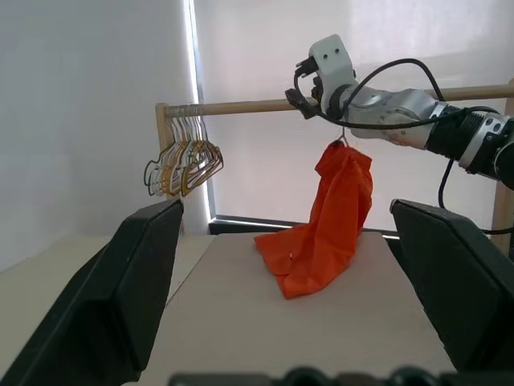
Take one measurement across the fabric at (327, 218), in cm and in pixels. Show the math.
Physical size ~ 28.3 cm
Opposite edges: (277, 281), (370, 166)
Size in the image = sqrt((370 - 277)**2 + (281 - 166)**2) = 148 px
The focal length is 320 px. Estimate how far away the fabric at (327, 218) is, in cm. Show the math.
Distance from the camera = focal length * physical size / size in the image = 320 * 28.3 / 148 = 61.2 cm
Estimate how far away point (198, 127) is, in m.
0.811
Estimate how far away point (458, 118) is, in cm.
34.4
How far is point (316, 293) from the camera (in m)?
0.516
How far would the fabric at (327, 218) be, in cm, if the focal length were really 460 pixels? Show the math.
Distance from the camera = focal length * physical size / size in the image = 460 * 28.3 / 148 = 88.0 cm
